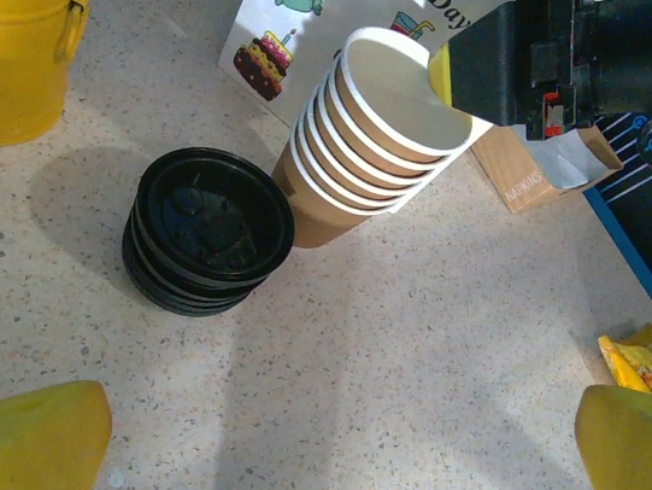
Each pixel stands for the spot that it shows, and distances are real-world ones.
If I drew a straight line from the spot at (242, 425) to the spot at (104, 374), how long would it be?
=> 3.4 inches
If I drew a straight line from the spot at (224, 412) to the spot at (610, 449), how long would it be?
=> 9.6 inches
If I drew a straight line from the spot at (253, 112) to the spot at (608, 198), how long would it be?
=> 21.9 inches
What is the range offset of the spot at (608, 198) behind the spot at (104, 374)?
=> 16.5 inches
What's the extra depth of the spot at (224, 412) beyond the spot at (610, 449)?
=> 8.1 inches
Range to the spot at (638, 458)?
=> 3.0 inches
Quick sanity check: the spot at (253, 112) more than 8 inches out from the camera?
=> yes
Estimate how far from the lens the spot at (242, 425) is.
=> 11.4 inches
